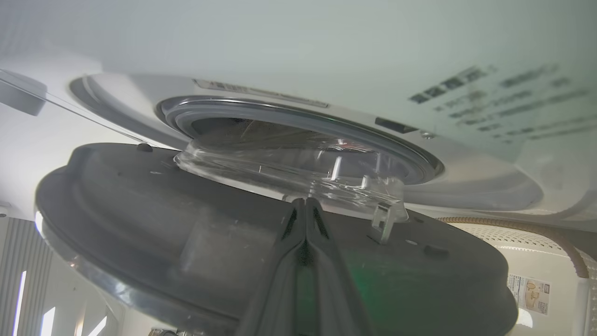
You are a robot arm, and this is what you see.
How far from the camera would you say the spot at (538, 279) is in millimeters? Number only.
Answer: 370
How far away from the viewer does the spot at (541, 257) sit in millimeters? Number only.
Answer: 373
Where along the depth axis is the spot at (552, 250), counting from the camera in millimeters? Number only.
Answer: 360
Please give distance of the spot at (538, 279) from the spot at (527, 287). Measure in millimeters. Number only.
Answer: 26
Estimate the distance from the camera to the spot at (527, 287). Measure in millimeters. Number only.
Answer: 383
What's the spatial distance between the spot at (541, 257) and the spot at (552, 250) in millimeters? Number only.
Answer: 23
